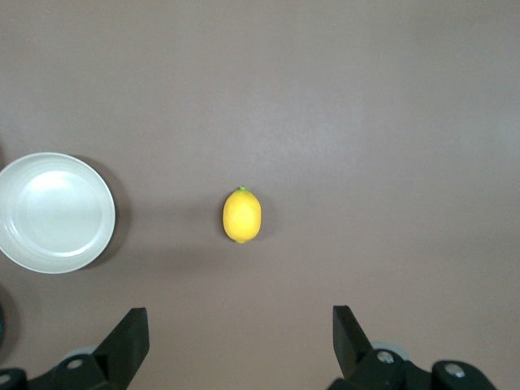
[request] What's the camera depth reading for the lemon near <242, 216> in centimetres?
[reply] Approximately 49.5 cm.
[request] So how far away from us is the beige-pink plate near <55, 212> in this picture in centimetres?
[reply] Approximately 52.0 cm.
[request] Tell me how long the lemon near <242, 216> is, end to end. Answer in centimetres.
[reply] Approximately 9.2 cm.
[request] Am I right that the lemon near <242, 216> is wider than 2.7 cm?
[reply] Yep.
